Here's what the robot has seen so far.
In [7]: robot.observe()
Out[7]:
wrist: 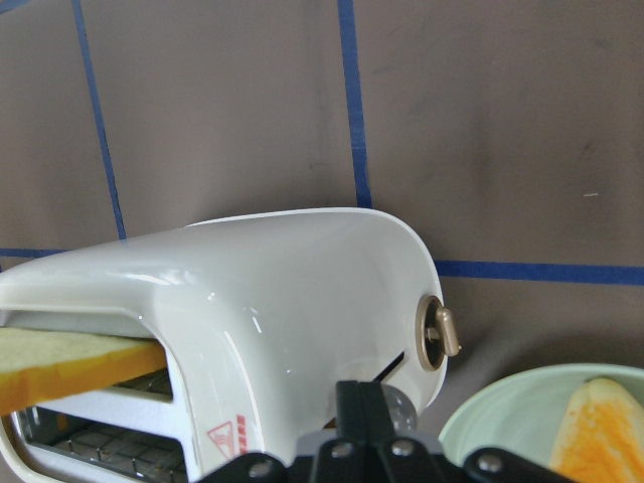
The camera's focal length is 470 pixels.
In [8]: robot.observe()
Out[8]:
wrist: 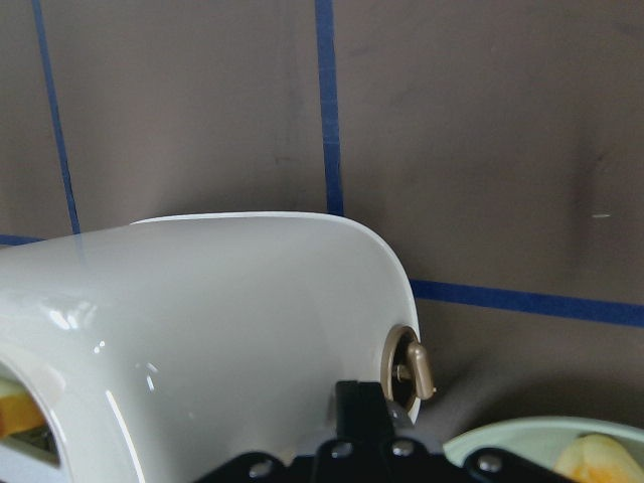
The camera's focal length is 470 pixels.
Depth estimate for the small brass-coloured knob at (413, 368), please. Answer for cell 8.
The small brass-coloured knob at (413, 368) sits about 20.0 centimetres away.
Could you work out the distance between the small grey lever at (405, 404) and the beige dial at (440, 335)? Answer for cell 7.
~8.3 centimetres
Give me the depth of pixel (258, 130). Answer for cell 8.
It's 27.0 centimetres away.
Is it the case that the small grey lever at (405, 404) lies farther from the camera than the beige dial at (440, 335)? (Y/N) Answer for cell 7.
N
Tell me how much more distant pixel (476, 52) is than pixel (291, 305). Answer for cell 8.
Looks like 4.1 centimetres.
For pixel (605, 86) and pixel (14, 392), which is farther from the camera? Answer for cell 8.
Pixel (605, 86) is more distant.
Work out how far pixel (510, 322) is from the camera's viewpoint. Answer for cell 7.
Depth: 27.1 centimetres.
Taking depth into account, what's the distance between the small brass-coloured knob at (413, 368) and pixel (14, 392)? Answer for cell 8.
That's roughly 14.6 centimetres.
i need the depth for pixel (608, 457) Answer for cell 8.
Around 19.3 centimetres.
